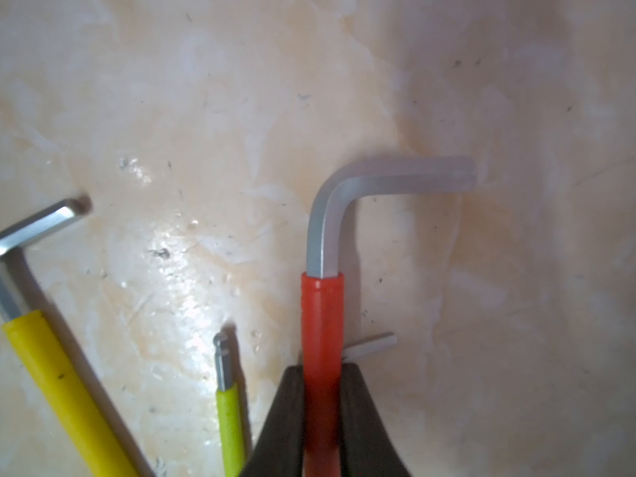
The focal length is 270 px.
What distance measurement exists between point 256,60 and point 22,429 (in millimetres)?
149

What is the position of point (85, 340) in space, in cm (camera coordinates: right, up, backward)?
(-8.3, -3.4, -9.6)

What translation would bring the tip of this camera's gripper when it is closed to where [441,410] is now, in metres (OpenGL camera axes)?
(0.048, -0.014, -0.011)

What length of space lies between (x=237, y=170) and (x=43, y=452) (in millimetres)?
121

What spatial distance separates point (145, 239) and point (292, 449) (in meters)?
0.08

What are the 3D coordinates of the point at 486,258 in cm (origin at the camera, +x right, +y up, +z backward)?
(6.4, -0.7, -10.1)

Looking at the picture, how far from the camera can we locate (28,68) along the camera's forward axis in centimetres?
8.6

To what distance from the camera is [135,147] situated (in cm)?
9.0

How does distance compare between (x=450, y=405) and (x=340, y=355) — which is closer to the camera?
(x=340, y=355)

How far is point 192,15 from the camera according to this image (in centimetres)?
8.7

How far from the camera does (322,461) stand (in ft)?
0.28

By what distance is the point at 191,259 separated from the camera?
0.10 m

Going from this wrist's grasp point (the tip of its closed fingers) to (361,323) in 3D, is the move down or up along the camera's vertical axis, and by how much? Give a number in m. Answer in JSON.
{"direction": "up", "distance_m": 0.020}

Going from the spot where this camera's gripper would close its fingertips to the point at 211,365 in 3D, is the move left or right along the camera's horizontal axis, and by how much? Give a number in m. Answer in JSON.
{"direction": "left", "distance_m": 0.040}

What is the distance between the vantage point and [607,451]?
0.369 feet

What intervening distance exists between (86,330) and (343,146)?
0.11m

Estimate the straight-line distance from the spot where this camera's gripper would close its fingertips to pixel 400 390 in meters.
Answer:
0.03

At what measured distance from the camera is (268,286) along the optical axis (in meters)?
0.10

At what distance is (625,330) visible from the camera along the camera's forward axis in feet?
0.35

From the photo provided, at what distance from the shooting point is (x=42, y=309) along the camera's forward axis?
0.09 m

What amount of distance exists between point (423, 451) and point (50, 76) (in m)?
0.18

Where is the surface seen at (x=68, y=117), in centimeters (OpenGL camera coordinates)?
(-8.3, 3.7, -8.8)

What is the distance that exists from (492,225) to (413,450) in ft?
0.29

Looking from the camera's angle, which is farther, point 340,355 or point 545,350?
point 545,350
